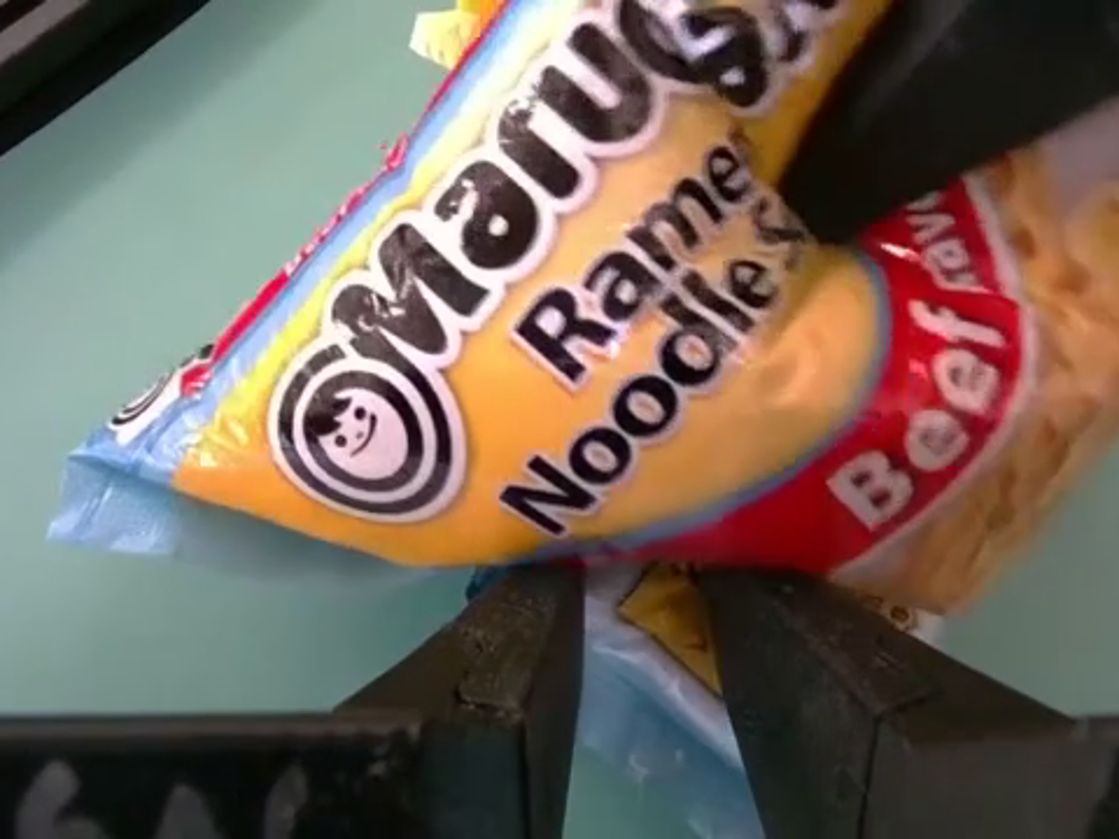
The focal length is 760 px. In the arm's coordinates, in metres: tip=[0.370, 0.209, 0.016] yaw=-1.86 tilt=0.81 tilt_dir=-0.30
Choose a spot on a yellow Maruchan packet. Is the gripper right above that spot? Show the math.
Yellow Maruchan packet: at (597, 327)
Spot straight below the gripper: (650, 558)
Gap right in the image ≈ -0.008 m
Gap up in the image ≈ 0.011 m
Image right, in the arm's axes = (cos(yaw), sin(yaw)) = (cos(-1.86), sin(-1.86)) = (-0.285, -0.958)
Image up, in the arm's axes = (-sin(yaw), cos(yaw)) = (0.958, -0.285)
Move = gap right × image right + gap up × image up = -0.008 × (-0.285, -0.958) + 0.011 × (0.958, -0.285) = (0.013, 0.005) m
Target = tip + move = (0.370, 0.209) + (0.013, 0.005) = (0.383, 0.214) m
Length of the move = √(0.013² + 0.005²) = 0.014 m
Lined up (within 0.02 m)? 0.014 < 0.02, so yes
